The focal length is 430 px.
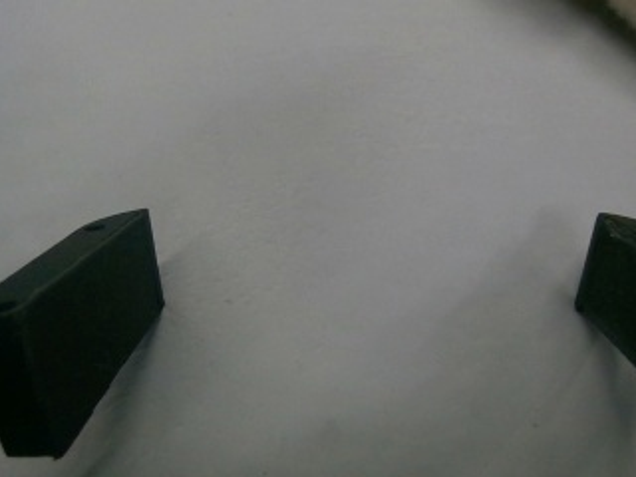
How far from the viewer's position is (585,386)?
0.289 ft

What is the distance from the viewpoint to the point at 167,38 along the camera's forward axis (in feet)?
0.429

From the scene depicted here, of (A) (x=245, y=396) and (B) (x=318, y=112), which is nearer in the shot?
(A) (x=245, y=396)

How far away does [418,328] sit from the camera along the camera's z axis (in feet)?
0.309

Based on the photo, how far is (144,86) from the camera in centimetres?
12.4

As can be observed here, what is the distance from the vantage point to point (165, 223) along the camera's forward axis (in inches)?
4.19

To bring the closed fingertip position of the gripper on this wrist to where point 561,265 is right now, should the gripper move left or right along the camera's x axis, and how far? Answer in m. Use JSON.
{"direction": "right", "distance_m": 0.042}

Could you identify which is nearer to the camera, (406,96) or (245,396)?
(245,396)

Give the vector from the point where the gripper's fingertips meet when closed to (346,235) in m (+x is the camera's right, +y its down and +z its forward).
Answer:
(-0.009, -0.003, -0.007)

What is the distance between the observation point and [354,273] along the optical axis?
0.100m

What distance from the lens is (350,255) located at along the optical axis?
0.334ft

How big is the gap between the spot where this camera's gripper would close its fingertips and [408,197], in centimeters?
1.4

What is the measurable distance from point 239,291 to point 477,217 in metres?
0.060

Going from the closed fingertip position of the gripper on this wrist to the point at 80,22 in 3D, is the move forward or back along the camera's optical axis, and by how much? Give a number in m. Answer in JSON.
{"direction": "forward", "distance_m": 0.023}

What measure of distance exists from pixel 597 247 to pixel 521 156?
0.141 ft

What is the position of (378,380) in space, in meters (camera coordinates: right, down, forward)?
(0.013, 0.030, 0.090)

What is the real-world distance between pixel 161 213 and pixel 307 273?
0.039m

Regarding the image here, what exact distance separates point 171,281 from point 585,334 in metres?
0.094

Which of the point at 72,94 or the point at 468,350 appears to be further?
the point at 72,94

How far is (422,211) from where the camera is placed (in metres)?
0.106

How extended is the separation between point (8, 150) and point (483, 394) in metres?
0.131

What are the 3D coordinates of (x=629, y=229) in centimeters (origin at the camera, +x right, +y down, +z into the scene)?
(5.4, -0.2, 7.1)

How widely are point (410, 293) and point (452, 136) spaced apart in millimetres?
46

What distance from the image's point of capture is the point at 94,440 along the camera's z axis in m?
0.087

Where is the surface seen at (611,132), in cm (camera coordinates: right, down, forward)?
(8.1, -3.0, 11.5)
